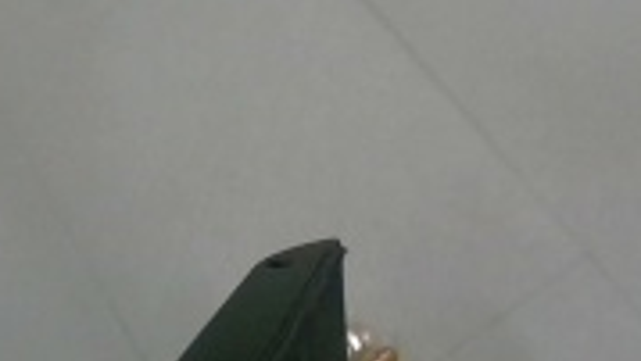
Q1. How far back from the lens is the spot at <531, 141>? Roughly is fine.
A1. Roughly 18 centimeters.

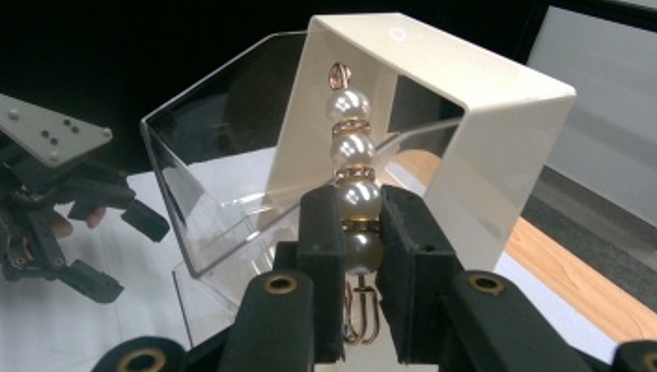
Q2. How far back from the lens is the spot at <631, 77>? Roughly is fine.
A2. Roughly 139 centimeters.

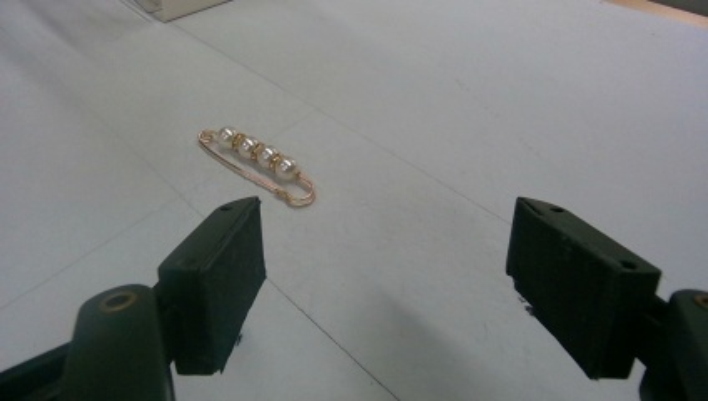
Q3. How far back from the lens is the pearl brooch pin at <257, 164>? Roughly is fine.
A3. Roughly 19 centimeters.

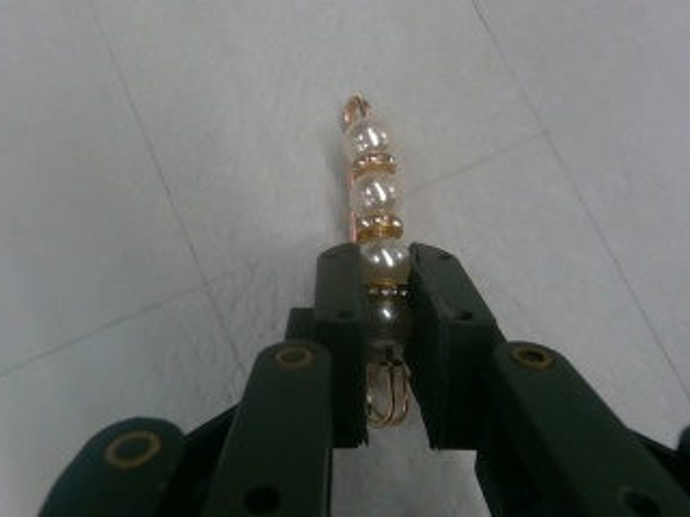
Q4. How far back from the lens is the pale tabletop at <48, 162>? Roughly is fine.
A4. Roughly 12 centimeters.

